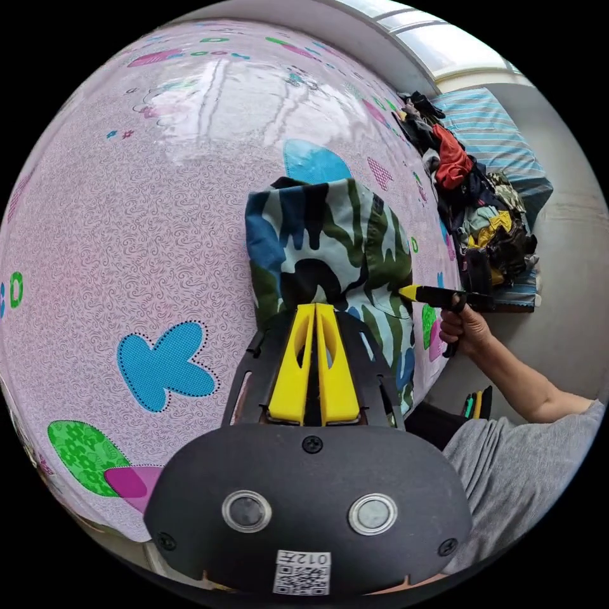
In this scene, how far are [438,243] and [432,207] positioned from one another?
0.18 m

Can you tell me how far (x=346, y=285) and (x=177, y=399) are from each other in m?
0.22

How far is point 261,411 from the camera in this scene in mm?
61

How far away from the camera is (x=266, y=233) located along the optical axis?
14.4 cm

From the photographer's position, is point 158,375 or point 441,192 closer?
point 158,375

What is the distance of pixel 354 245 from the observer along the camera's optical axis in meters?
0.19

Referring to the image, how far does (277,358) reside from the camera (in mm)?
84

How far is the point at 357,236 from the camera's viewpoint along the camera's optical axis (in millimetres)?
189

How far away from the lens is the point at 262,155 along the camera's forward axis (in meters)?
0.18

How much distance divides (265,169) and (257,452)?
0.27 meters

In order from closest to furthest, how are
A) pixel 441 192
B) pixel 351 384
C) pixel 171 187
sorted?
pixel 351 384 → pixel 171 187 → pixel 441 192

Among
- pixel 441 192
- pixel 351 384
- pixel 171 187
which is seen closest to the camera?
pixel 351 384

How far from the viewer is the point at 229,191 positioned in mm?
161

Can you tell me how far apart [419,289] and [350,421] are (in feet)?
0.87

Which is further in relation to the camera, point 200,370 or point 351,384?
point 200,370

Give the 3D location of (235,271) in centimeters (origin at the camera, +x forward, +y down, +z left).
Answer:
(17.1, -3.9, 7.4)

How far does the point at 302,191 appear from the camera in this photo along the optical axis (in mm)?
148

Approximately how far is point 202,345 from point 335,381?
139mm

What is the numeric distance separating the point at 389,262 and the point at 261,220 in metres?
0.17

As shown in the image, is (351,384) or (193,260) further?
(193,260)

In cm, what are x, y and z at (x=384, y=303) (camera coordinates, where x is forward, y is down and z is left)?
(24.6, -0.9, -11.2)

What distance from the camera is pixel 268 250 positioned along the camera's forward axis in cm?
14.4

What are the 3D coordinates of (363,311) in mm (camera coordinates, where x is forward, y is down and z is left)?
(216, 2, -70)
